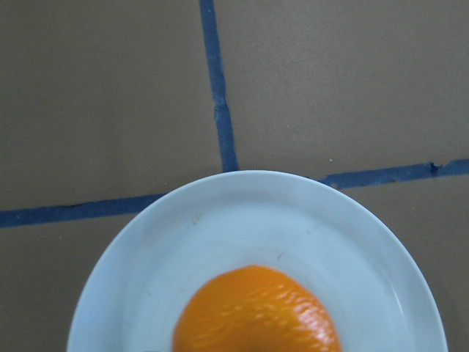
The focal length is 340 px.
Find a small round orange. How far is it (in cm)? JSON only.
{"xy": [256, 312], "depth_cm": 17.1}
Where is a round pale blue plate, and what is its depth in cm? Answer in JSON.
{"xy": [366, 243], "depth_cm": 18.9}
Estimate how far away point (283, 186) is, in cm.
19.1
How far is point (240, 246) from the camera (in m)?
0.193
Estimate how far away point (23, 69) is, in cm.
22.1
